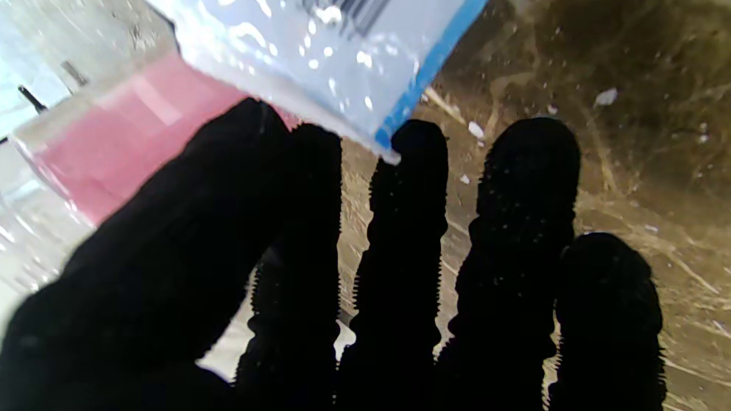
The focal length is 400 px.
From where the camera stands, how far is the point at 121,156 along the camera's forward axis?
0.456 feet

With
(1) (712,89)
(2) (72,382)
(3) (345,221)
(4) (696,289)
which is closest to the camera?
(2) (72,382)

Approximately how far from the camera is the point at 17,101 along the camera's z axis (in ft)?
4.644

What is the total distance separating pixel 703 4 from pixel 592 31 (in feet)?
0.066

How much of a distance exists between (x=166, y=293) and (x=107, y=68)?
44.8cm

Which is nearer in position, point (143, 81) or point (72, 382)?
point (72, 382)

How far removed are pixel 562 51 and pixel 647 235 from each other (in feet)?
0.201

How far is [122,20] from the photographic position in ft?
0.939

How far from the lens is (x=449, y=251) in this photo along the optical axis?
0.203 meters

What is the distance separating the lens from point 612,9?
0.289 ft

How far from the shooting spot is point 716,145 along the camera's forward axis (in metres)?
0.091

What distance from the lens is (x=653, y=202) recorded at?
0.364ft

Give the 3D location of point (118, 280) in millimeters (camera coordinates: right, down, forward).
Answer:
(-35, 11, 55)

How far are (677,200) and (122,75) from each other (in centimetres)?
19.6

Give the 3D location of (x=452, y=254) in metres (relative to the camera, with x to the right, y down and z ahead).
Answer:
(0.044, 0.025, 0.203)

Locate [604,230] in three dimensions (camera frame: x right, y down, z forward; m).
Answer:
(0.076, 0.008, 0.129)

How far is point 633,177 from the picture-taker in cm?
11.0

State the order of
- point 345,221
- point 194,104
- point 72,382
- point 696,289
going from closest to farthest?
point 72,382 < point 696,289 < point 194,104 < point 345,221

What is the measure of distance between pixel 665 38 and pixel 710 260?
2.56 inches

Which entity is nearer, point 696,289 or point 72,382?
point 72,382

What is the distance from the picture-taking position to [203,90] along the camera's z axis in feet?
0.514

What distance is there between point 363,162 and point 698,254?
13.5 cm

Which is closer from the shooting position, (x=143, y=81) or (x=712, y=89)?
(x=712, y=89)
